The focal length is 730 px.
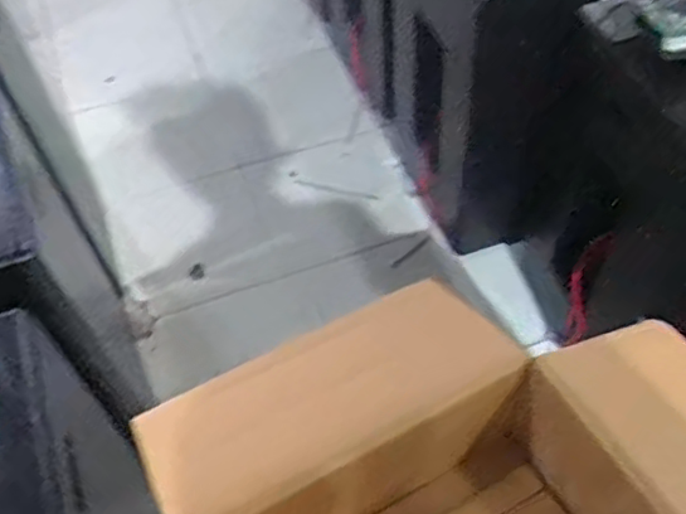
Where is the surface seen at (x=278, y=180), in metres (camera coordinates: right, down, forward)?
(-0.160, -0.193, 1.902)

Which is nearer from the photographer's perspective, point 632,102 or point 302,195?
point 632,102

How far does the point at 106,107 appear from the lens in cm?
213.7

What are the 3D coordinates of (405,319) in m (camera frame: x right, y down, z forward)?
(0.074, 0.073, 0.841)

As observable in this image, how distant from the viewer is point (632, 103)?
4.258 feet

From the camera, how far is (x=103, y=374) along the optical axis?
1087mm

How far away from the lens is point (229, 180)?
1847mm

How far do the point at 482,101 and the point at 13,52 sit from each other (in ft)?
3.132

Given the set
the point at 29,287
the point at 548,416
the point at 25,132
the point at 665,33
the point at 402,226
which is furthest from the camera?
the point at 402,226

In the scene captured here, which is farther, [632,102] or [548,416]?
[632,102]

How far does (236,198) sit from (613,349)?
4.164 feet

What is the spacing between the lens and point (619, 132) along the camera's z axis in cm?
138.8

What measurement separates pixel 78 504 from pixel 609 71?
1.062m

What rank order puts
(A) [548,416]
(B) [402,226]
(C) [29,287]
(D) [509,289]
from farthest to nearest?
1. (B) [402,226]
2. (D) [509,289]
3. (C) [29,287]
4. (A) [548,416]

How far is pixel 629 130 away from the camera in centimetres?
136.5

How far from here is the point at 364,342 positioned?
85.2 centimetres

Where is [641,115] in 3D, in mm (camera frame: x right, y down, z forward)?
(547, -259, 1315)

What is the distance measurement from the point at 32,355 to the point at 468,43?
97.9 cm

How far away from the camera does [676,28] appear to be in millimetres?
1114

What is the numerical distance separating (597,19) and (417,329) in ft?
2.173

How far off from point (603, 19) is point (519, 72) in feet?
0.786

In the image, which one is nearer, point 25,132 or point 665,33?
point 665,33

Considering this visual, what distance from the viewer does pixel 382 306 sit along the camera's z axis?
838 mm
